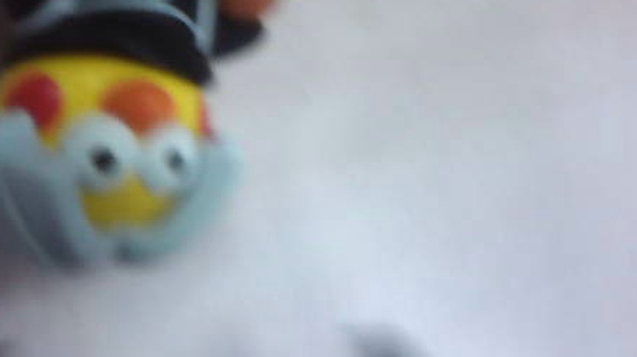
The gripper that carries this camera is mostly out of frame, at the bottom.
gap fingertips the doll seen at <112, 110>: 0.038 m
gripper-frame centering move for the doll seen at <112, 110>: 0.008 m left and 0.036 m up
